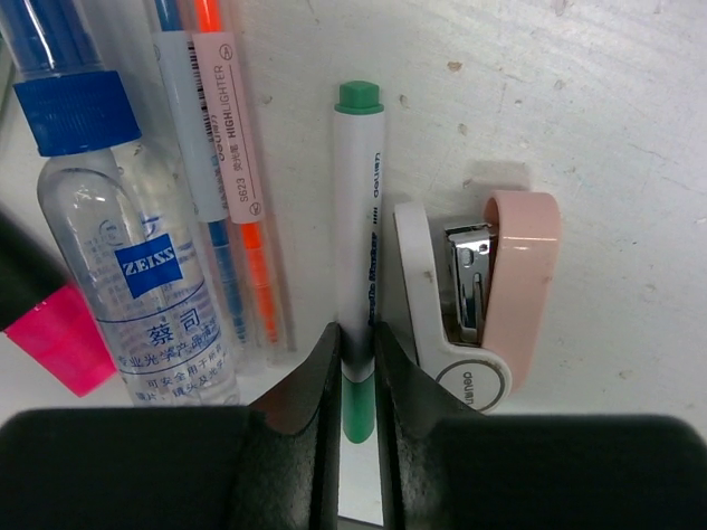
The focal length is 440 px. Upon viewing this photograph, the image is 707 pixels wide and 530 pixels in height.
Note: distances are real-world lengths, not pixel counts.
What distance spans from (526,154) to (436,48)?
37mm

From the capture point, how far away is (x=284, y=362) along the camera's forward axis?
0.155 metres

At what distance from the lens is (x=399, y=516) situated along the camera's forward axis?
65mm

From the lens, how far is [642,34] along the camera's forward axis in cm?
10.6

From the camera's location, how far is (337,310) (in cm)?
14.0

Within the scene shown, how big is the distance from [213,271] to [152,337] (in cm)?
2.9

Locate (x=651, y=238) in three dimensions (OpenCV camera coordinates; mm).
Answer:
(90, -8, 129)

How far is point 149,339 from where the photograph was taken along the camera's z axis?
4.70 inches

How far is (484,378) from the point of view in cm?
12.3

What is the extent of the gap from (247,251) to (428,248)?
0.177 feet

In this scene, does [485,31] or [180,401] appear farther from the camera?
[180,401]

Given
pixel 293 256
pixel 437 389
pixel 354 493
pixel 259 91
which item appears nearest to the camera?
pixel 437 389

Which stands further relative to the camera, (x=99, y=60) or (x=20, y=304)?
(x=20, y=304)

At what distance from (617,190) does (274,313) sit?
10.9 cm

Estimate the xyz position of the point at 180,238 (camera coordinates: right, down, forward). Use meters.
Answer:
(-0.046, -0.007, 0.117)

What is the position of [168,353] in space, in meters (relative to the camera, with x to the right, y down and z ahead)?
(-0.052, 0.025, 0.123)

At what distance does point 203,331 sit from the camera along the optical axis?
0.128 meters

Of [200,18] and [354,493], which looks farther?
[354,493]

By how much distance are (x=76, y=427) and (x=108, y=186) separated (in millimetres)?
86

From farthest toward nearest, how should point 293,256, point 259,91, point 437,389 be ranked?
point 293,256 → point 259,91 → point 437,389

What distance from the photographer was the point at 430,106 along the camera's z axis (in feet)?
0.379

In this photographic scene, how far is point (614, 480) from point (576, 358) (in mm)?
134

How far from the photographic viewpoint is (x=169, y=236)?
11.4cm
